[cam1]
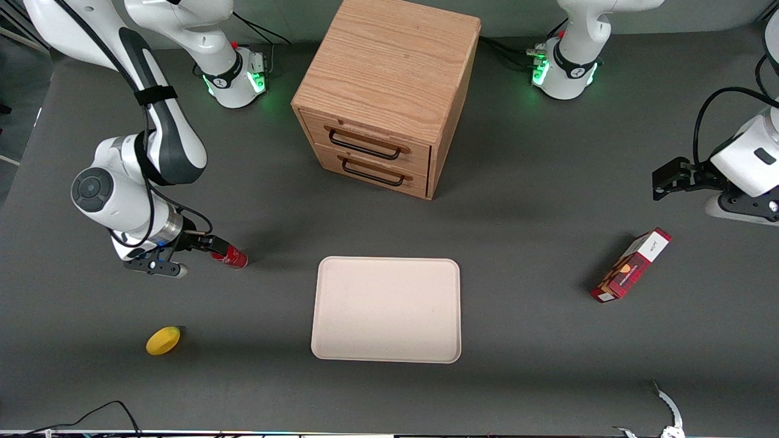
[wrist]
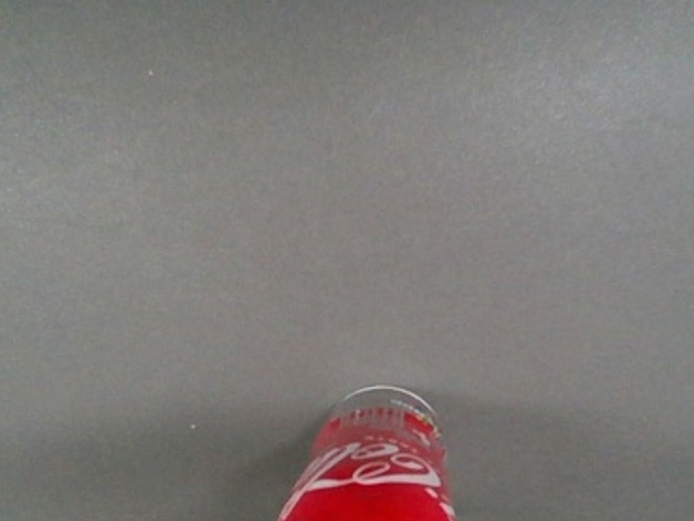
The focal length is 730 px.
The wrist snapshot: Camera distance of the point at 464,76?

Roughly 28.4 cm.

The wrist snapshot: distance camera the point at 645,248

Roughly 28.1 cm.

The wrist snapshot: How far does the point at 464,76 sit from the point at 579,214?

Roughly 6.9 cm.

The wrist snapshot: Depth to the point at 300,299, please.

Roughly 29.1 cm.

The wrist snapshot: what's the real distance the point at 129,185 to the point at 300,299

Roughly 8.1 cm.

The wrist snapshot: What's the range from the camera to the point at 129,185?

Roughly 29.5 cm.

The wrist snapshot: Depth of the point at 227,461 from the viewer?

Roughly 29.5 cm.

